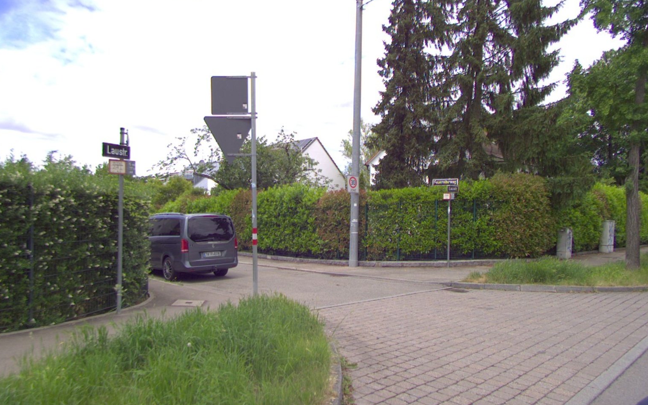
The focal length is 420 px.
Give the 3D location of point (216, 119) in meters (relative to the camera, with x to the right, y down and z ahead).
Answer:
(-1.73, -1.28, 6.68)

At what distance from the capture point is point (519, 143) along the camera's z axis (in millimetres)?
15660

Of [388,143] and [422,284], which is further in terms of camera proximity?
[388,143]

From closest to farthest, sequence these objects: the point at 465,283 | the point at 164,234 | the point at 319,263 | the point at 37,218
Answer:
the point at 37,218 < the point at 465,283 < the point at 164,234 < the point at 319,263

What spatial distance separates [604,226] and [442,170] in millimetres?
7690

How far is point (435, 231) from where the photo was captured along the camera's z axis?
1419cm

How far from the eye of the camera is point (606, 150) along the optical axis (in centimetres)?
5207

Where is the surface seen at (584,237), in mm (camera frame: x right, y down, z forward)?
(10480, 1377, 17987)

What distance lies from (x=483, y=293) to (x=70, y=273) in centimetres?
819

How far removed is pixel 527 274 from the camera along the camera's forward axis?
35.5 feet

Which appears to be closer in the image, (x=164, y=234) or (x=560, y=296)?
(x=560, y=296)

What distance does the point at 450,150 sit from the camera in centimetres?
1579

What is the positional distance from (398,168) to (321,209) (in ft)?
11.1

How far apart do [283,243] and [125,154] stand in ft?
40.8

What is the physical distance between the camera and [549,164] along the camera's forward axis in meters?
17.8

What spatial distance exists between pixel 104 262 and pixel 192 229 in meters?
5.45

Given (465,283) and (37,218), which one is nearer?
(37,218)

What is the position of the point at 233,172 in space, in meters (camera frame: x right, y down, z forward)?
(-5.30, -1.69, 24.32)

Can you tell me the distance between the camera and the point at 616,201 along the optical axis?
68.6ft

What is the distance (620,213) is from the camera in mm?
21223

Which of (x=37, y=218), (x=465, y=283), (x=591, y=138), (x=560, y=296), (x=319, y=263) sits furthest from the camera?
(x=591, y=138)

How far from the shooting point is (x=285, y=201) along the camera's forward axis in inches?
696

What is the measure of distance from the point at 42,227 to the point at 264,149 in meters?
20.4
